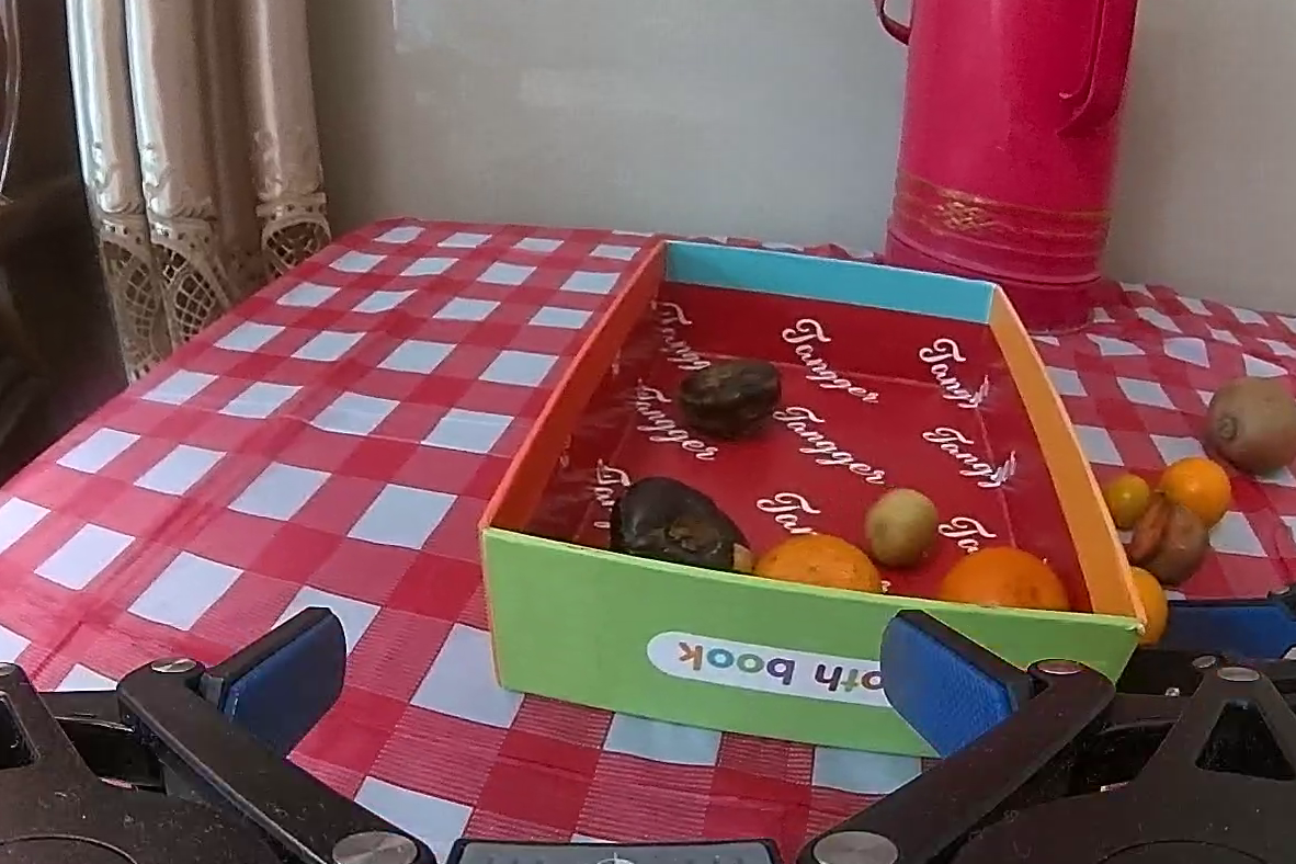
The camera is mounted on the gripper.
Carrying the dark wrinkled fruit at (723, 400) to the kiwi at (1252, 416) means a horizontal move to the right in the frame.
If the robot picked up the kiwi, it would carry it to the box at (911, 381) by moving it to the left in the frame.
